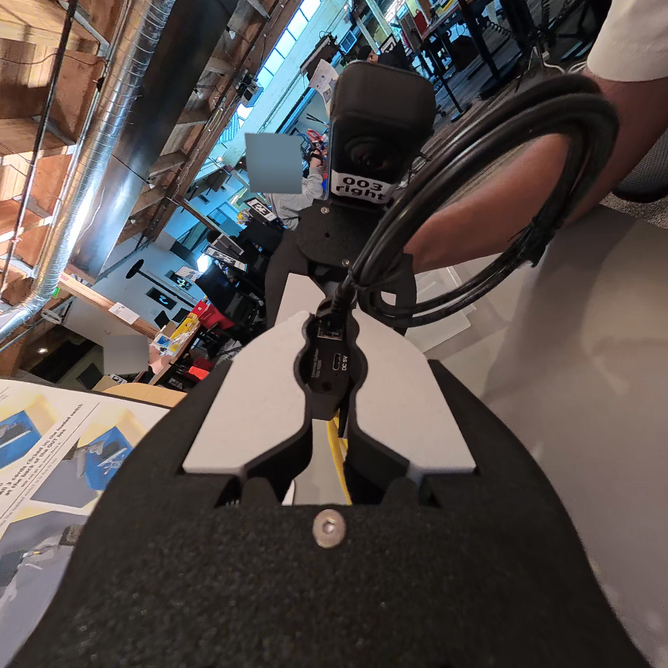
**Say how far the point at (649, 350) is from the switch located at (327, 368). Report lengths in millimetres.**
284 mm

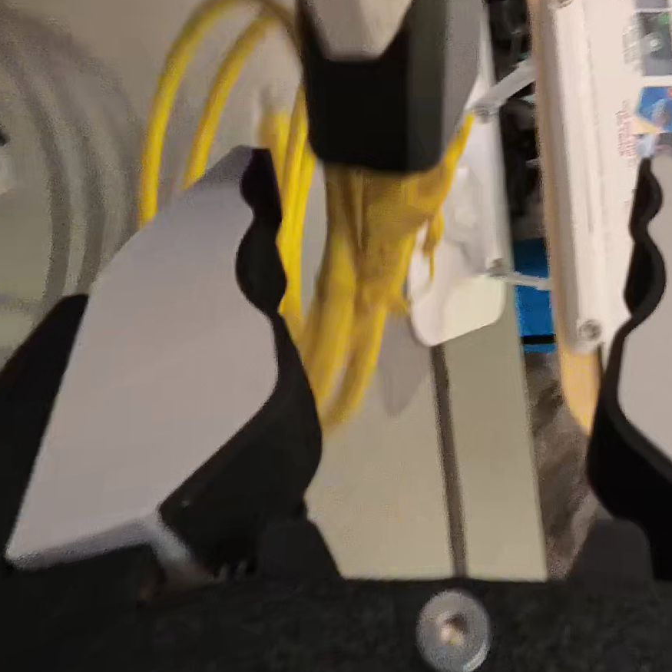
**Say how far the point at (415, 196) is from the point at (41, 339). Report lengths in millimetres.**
55 mm

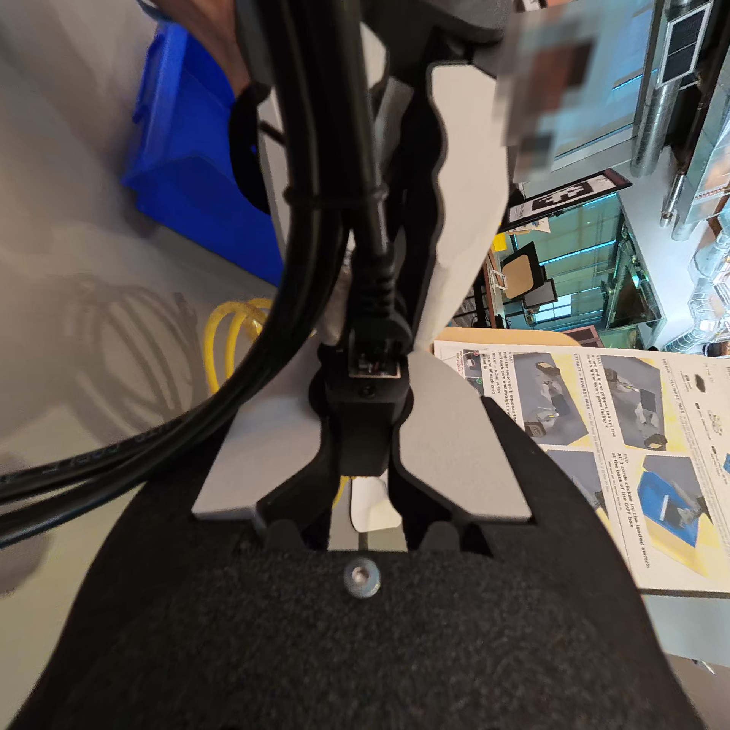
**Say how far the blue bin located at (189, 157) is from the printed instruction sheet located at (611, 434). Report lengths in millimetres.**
511 mm

